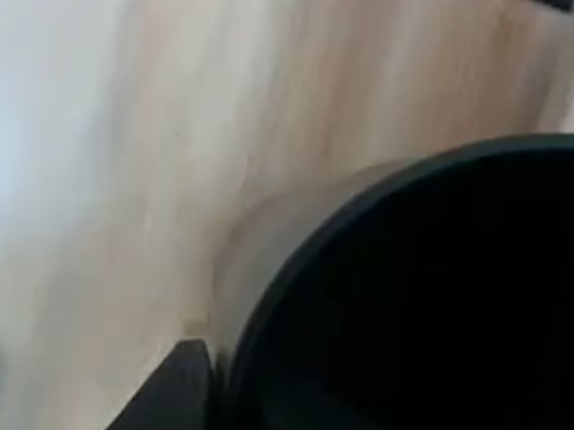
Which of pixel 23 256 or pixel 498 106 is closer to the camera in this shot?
pixel 23 256

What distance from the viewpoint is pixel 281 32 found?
241 millimetres

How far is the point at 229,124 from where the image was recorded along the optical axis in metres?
0.24

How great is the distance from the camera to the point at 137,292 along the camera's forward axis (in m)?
0.23

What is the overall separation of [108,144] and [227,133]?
0.127 ft

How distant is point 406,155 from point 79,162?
10.8 centimetres

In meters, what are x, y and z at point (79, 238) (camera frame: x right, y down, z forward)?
(-0.067, 0.008, 0.227)

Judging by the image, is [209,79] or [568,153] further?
[209,79]

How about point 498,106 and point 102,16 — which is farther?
point 498,106

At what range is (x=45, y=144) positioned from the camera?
8.81 inches

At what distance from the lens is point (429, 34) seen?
0.25 m

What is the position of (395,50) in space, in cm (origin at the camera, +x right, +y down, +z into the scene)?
(3.4, -5.4, 25.1)

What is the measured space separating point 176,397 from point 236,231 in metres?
0.16

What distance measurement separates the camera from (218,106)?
0.24 metres

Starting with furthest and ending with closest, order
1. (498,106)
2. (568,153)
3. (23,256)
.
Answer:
1. (498,106)
2. (23,256)
3. (568,153)

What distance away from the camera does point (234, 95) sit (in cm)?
23.8

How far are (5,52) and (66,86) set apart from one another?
22 mm

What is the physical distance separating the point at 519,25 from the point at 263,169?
9.8 centimetres

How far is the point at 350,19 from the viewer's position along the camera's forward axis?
0.810 feet

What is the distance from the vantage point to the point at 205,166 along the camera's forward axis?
0.24 m

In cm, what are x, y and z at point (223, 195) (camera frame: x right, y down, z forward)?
(-2.2, -0.6, 23.8)

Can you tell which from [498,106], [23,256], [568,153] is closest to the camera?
[568,153]

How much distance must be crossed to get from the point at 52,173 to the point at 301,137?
0.08 metres
